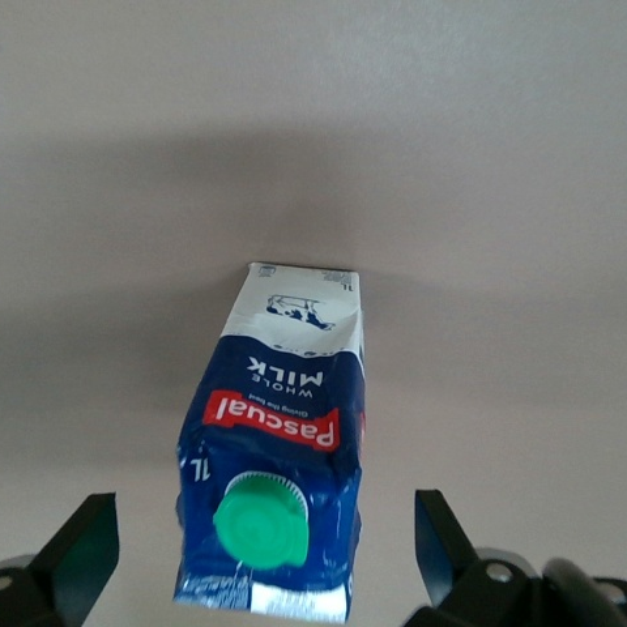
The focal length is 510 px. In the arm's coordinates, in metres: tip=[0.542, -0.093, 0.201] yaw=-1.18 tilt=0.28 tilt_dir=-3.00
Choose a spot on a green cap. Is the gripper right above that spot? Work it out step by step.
Green cap: pixel (260, 520)
Spot straight below the gripper: (272, 464)
Offset right in the picture: about -0.003 m
Offset up in the picture: about -0.013 m
Picture right, in the arm's axes = (cos(yaw), sin(yaw)) = (cos(-1.18), sin(-1.18)) = (0.381, -0.925)
Picture up, in the arm's axes = (-sin(yaw), cos(yaw)) = (0.925, 0.381)
Move = offset right * picture right + offset up * picture up = -0.003 * (0.381, -0.925) + (-0.013) * (0.925, 0.381) = (-0.013, -0.002) m
New position = tip + move = (0.542, -0.093) + (-0.013, -0.002) = (0.529, -0.095) m
Length of the move = sqrt((-0.013)^2 + (-0.002)^2) = 0.013 m
Lined up (within 0.02 m)? 0.013 < 0.02, so yes
